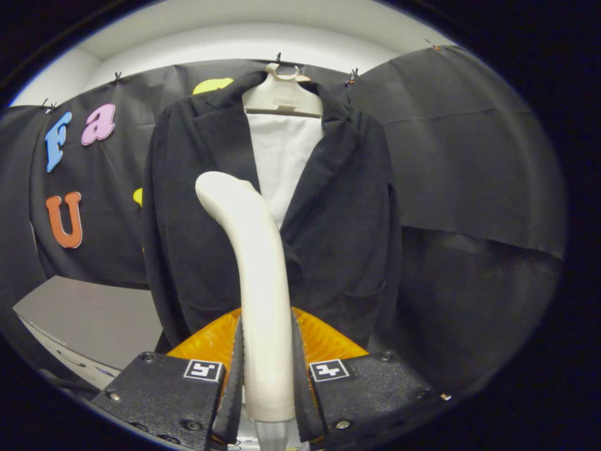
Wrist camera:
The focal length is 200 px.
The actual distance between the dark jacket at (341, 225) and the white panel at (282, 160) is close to 5.5 in.
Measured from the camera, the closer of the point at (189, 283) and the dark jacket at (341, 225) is the point at (189, 283).
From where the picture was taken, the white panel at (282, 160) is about 10.6 in away.
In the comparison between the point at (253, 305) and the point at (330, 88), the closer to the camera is the point at (253, 305).
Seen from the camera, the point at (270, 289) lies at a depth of 4.2 in.
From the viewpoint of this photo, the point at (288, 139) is 10.5 in away.
